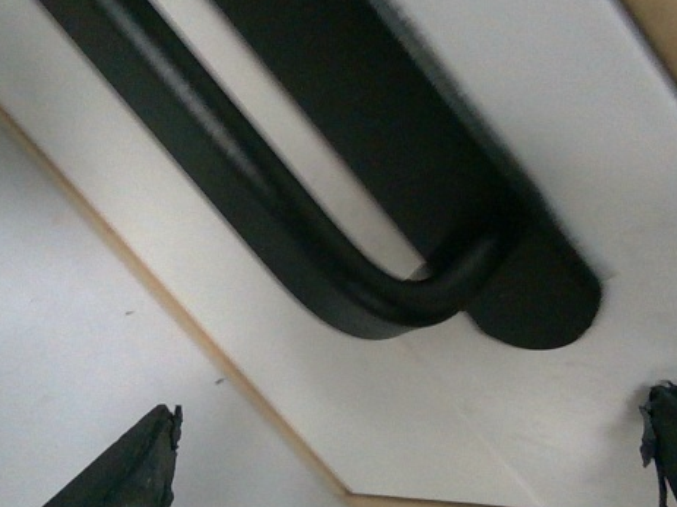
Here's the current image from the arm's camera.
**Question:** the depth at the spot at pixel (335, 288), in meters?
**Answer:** 0.078 m

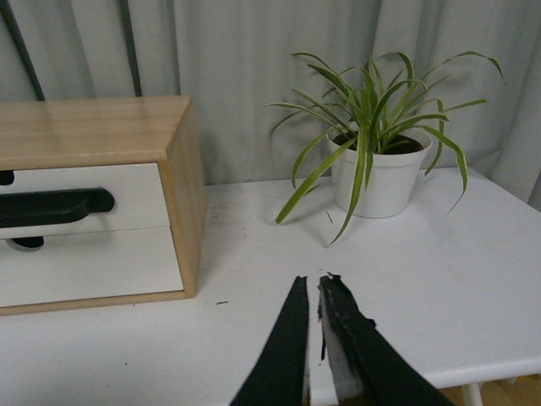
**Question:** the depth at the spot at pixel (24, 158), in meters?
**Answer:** 0.334 m

